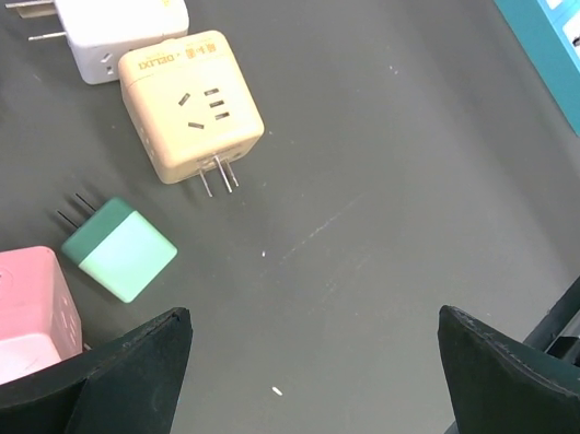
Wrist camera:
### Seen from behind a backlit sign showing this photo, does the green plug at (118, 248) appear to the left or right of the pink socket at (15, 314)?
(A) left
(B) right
A

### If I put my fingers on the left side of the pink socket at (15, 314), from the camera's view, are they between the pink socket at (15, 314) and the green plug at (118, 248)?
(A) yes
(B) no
B

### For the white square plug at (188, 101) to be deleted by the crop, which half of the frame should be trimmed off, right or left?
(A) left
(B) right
A

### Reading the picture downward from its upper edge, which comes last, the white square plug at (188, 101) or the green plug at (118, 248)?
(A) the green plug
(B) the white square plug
A

